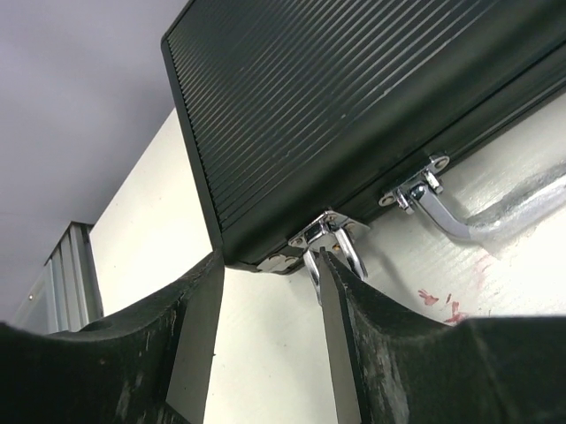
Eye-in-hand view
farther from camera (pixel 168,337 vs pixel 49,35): pixel 49,35
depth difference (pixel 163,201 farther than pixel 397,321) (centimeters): 26.0
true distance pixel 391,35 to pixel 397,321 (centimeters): 11.2
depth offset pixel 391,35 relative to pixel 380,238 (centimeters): -5.3
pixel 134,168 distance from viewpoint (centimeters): 38.7
